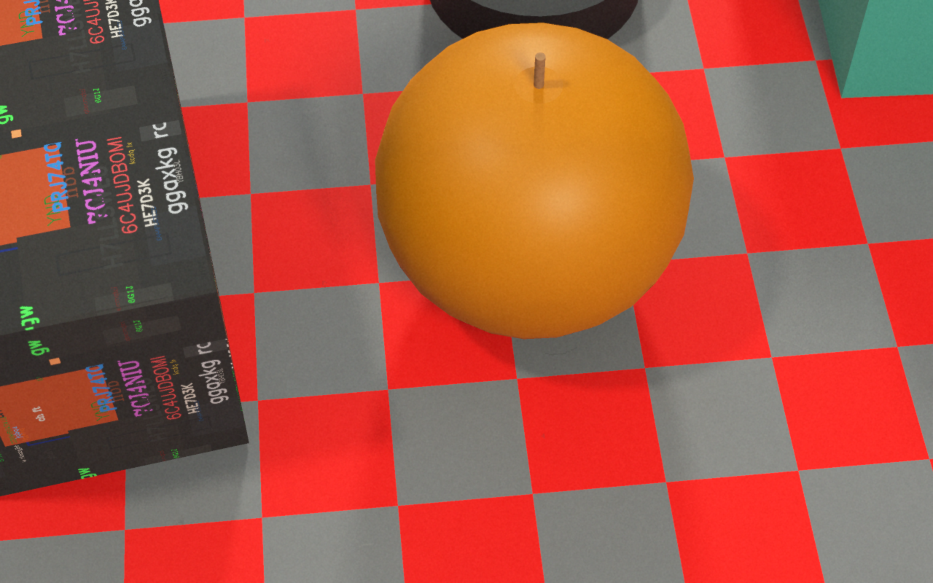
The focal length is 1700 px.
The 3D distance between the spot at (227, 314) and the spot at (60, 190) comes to 79 mm.
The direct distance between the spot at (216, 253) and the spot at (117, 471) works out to 72 mm.
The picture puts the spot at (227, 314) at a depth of 464 mm.
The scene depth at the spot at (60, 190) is 398 mm.
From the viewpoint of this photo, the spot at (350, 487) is 435 mm away.
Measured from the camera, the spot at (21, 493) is 433 mm away.
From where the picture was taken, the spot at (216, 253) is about 475 mm away.
